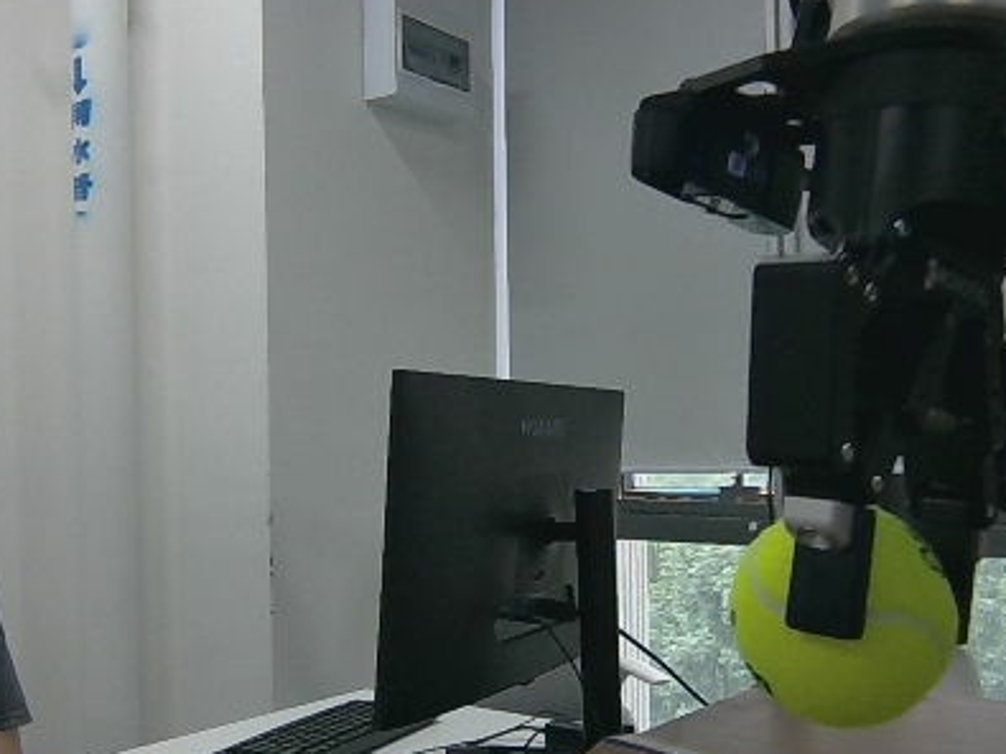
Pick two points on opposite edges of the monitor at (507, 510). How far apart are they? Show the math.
Physical size ≈ 31.7 cm
Edge pixels: (498, 691), (515, 381)
Size in the image = √((515 − 498)² + (691 − 381)²) = 310 px
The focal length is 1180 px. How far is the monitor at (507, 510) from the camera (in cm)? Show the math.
Distance = focal length × physical size ÷ size in the image = 1180 × 31.7 ÷ 310 = 120.7 cm
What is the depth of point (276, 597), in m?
2.416
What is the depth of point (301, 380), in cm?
246.3
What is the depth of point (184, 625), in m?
2.541
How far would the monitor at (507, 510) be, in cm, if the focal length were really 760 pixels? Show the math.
Distance = focal length × physical size ÷ size in the image = 760 × 31.7 ÷ 310 = 77.7 cm
